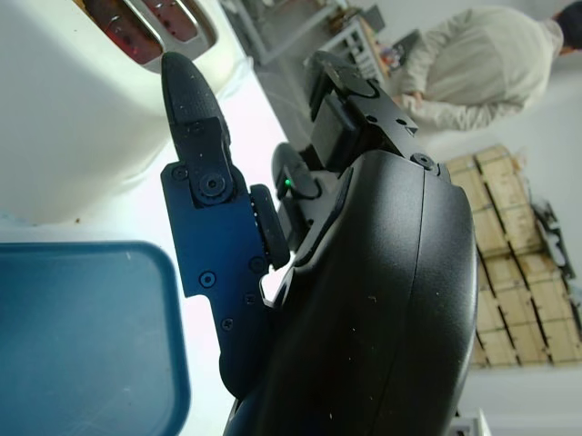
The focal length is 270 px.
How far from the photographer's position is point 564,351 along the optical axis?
2.478m

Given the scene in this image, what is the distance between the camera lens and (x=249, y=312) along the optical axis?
67 millimetres

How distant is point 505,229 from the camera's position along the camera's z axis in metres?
2.647

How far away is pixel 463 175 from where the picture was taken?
110.32 inches

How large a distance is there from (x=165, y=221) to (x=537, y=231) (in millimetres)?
3331

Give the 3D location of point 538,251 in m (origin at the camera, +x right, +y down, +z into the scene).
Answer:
(2.378, 0.341, 2.513)

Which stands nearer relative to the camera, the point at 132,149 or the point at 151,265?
the point at 132,149

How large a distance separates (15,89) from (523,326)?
3.729 m

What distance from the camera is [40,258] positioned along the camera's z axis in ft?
0.613

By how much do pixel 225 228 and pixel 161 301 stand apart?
0.699ft

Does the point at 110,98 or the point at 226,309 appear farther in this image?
the point at 110,98

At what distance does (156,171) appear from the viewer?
29.2cm

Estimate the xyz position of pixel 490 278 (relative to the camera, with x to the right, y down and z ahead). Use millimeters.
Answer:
(2098, 647, 2759)

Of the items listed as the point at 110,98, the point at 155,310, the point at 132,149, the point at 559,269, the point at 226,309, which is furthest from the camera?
the point at 559,269

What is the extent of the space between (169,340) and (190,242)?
0.215 m

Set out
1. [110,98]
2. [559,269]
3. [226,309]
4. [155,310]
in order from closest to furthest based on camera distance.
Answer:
[226,309] < [110,98] < [155,310] < [559,269]

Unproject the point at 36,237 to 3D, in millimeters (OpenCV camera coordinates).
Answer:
(-176, 16, 193)

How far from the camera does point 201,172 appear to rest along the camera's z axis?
7.5 centimetres

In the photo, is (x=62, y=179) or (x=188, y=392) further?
(x=188, y=392)

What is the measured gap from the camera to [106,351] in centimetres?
20.3

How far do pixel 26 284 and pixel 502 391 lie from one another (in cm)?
407.5

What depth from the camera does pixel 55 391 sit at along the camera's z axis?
0.172 metres

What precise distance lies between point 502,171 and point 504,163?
7.8 cm
